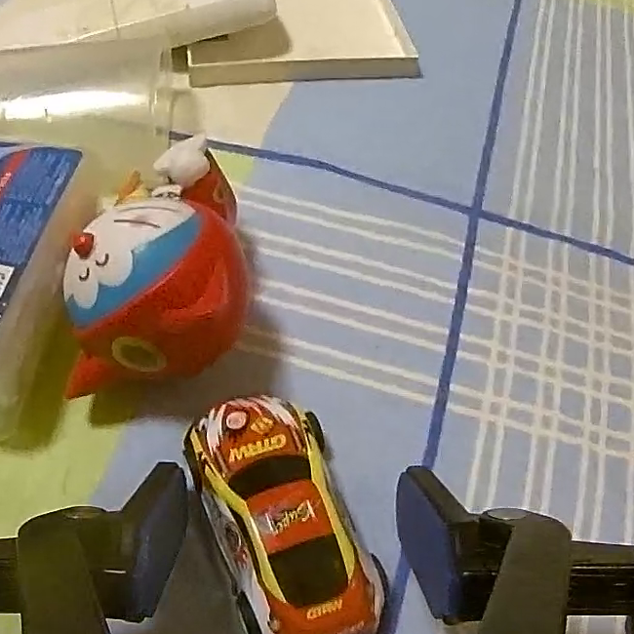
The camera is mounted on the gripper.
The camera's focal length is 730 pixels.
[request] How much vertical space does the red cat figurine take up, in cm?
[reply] roughly 4.5 cm
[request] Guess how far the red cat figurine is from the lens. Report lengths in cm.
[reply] roughly 15.7 cm
